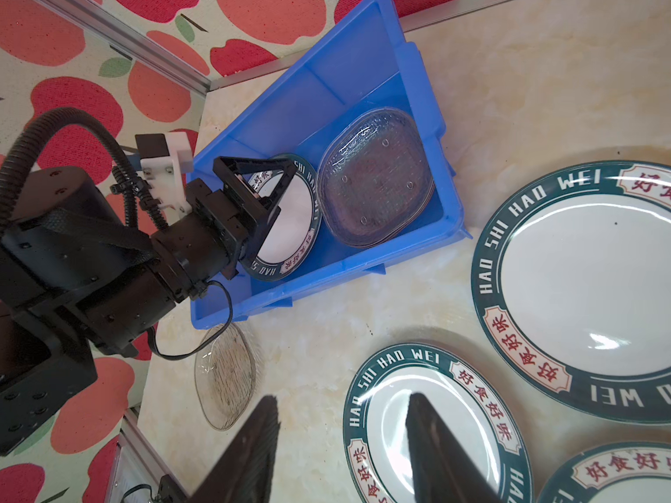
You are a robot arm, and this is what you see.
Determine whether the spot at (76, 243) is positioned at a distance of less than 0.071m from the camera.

No

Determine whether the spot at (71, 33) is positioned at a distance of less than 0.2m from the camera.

No

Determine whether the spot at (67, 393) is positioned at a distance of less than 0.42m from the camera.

Yes

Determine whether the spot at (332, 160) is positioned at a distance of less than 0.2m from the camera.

No

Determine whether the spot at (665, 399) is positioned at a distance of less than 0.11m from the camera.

No

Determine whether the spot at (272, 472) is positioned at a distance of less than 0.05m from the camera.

No

